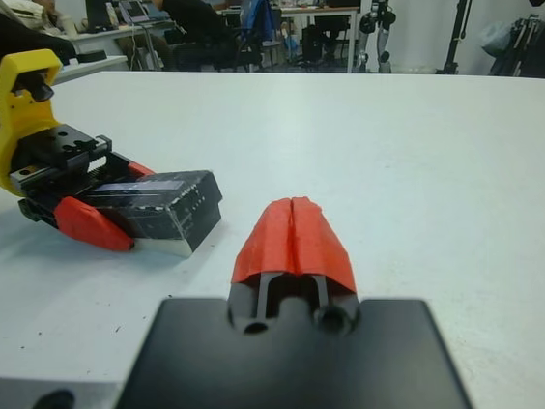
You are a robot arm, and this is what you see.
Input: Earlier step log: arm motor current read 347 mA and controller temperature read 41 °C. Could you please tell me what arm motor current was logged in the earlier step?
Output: 347 mA
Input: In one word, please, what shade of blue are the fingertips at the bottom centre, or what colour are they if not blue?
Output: Red
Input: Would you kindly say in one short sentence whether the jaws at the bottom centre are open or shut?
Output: The jaws at the bottom centre are shut.
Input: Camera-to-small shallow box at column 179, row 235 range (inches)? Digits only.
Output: 7.8
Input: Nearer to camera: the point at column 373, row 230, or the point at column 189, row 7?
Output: point at column 373, row 230
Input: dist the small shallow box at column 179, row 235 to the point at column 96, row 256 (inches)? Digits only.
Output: 2.7
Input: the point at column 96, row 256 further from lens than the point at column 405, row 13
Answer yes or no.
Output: No
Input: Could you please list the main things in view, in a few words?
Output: Two grippers, a box, a table, background equipment
